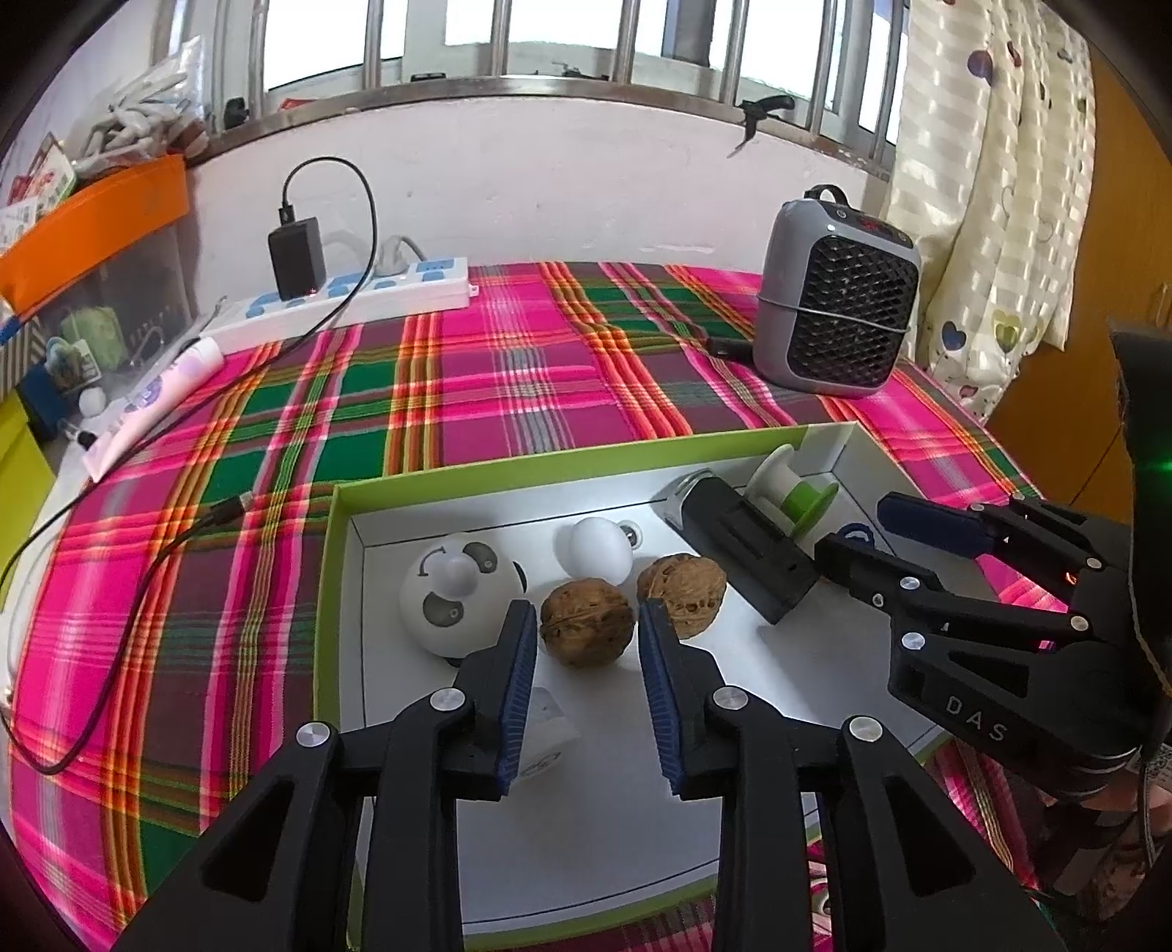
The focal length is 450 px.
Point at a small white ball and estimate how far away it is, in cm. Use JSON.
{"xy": [601, 550], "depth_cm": 15.2}
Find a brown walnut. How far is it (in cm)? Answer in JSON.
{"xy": [587, 621], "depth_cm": 13.1}
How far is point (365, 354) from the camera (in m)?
0.278
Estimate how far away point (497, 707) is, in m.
0.078
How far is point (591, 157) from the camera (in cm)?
40.3
